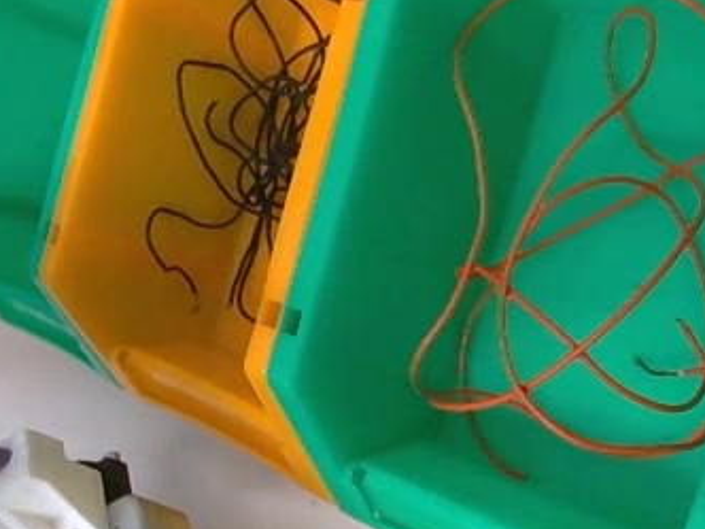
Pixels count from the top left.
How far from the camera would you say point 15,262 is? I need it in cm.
Approx. 41 centimeters.
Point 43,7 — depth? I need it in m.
Approx. 0.39 meters.
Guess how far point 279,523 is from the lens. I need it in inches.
Approx. 12 inches.
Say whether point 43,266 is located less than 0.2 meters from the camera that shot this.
No.
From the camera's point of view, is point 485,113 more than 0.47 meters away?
No.
